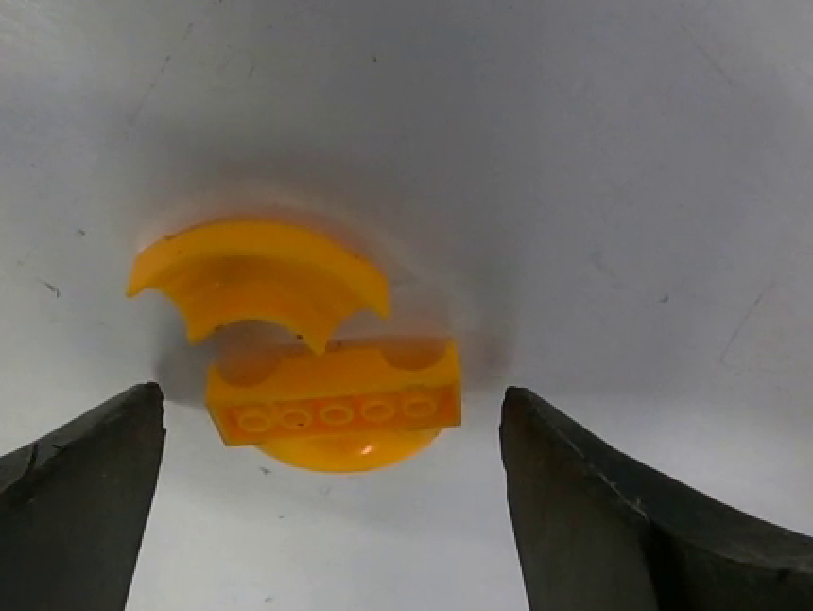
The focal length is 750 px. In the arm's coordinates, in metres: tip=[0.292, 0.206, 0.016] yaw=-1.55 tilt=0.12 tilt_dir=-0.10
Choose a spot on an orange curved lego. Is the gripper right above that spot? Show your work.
Orange curved lego: pixel (237, 269)
Going straight down, the gripper lands at: (328, 404)
Error right in the picture: about -0.014 m
Error up in the picture: about 0.035 m
Picture right, in the arm's axes = (cos(yaw), sin(yaw)) = (cos(-1.55), sin(-1.55)) = (0.021, -1.000)
Picture up, in the arm's axes = (-sin(yaw), cos(yaw)) = (1.000, 0.021)
Move = error right * picture right + error up * picture up = -0.014 * (0.021, -1.000) + 0.035 * (1.000, 0.021) = (0.035, 0.015) m
Target = tip + move = (0.292, 0.206) + (0.035, 0.015) = (0.327, 0.221) m
Distance to move = sqrt(0.035^2 + 0.015^2) = 0.038 m
Lined up (within 0.02 m)? 0.038 >= 0.02, so no
